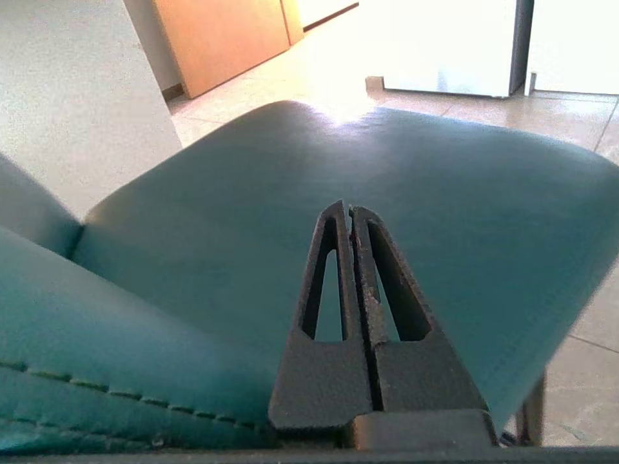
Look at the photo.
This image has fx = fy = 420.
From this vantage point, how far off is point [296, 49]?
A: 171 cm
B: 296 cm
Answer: B
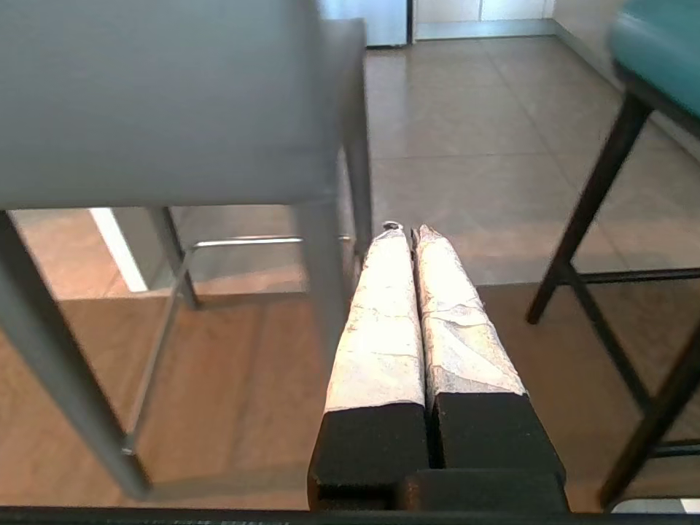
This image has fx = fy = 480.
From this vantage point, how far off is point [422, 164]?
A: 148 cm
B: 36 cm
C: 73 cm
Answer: A
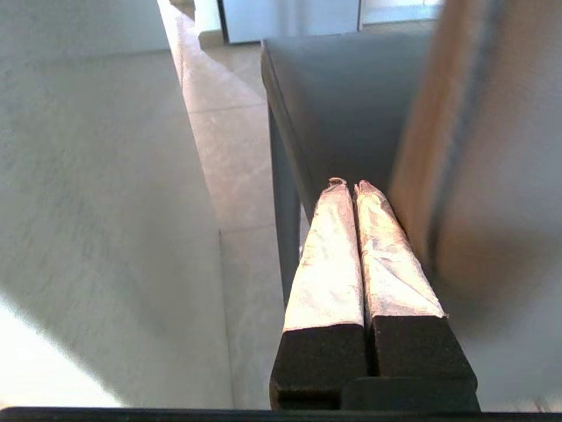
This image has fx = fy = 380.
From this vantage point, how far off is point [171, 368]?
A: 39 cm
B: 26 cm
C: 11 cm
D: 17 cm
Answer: A
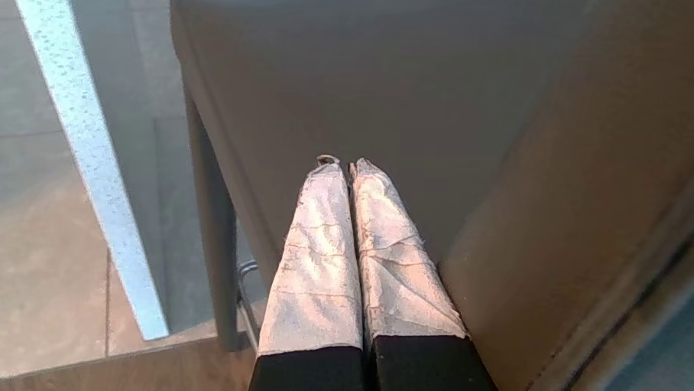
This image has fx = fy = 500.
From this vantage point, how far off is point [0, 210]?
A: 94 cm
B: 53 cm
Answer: A
